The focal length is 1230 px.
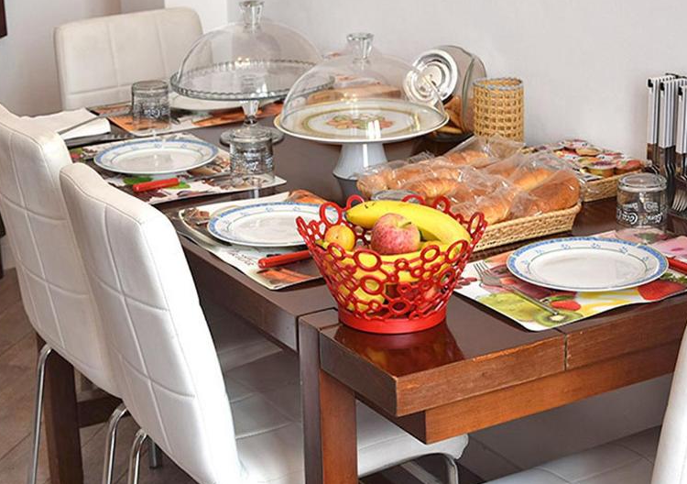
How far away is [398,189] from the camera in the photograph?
189 centimetres

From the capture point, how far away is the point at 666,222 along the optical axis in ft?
6.12

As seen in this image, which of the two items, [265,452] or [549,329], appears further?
[265,452]

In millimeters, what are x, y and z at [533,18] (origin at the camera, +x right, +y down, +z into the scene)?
(351, -412, 2268)

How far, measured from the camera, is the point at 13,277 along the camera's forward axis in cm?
392

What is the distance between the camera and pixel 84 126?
2.56 meters

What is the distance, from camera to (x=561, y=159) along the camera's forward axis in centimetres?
199

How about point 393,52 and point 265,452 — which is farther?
point 393,52

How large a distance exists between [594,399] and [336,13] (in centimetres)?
121

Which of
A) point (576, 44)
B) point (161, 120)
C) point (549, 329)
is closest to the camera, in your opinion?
point (549, 329)

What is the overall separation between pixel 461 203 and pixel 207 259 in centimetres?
38

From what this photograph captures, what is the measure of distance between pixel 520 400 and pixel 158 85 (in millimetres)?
1453

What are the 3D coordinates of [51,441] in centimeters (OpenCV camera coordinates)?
(-60, 41, 254)

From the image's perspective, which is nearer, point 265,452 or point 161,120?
point 265,452

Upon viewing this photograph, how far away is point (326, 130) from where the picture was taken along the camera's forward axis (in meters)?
2.10

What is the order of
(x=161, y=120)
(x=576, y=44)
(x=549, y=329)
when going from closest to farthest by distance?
(x=549, y=329) < (x=576, y=44) < (x=161, y=120)

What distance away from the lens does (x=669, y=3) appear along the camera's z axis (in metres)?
1.95

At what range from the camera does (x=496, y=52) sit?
2.39m

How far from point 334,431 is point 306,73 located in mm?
866

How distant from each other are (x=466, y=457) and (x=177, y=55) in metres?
1.26

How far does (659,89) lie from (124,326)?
895 mm

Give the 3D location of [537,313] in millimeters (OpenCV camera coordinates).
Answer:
(239, 89, 1509)

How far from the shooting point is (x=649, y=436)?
5.71ft
